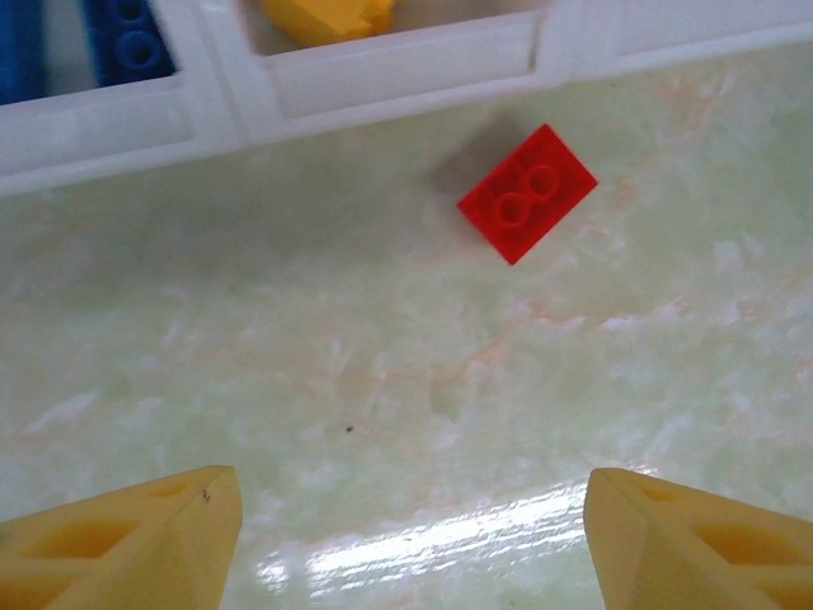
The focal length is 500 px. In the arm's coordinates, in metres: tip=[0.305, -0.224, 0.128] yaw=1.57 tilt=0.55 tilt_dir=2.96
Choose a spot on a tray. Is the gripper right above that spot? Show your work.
Tray: at (381, 76)
Going straight down, the gripper lands at: (383, 382)
Gap right in the image ≈ -0.004 m
Gap up in the image ≈ 0.109 m
Image right, in the arm's axes = (cos(yaw), sin(yaw)) = (cos(1.57), sin(1.57)) = (0.001, 1.000)
Image up, in the arm's axes = (-sin(yaw), cos(yaw)) = (-1.000, 0.001)
Move = gap right · image right + gap up · image up = -0.004 · (0.001, 1.000) + 0.109 · (-1.000, 0.001) = (-0.109, -0.004) m
New position = tip + move = (0.305, -0.224) + (-0.109, -0.004) = (0.196, -0.228) m
Length of the move = √((-0.109)² + (-0.004)²) = 0.109 m
Lined up (within 0.02 m)? 0.109 ≥ 0.02, so no
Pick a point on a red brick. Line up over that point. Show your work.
Red brick: at (527, 193)
Going straight down, the gripper lands at: (383, 382)
Gap right in the image ≈ 0.054 m
Gap up in the image ≈ 0.076 m
Image right, in the arm's axes = (cos(yaw), sin(yaw)) = (cos(1.57), sin(1.57)) = (0.001, 1.000)
Image up, in the arm's axes = (-sin(yaw), cos(yaw)) = (-1.000, 0.001)
Move = gap right · image right + gap up · image up = 0.054 · (0.001, 1.000) + 0.076 · (-1.000, 0.001) = (-0.076, 0.054) m
New position = tip + move = (0.305, -0.224) + (-0.076, 0.054) = (0.229, -0.170) m
Length of the move = √((-0.076)² + 0.054²) = 0.093 m
Lined up already (within 0.02 m)? 0.093 ≥ 0.02, so no
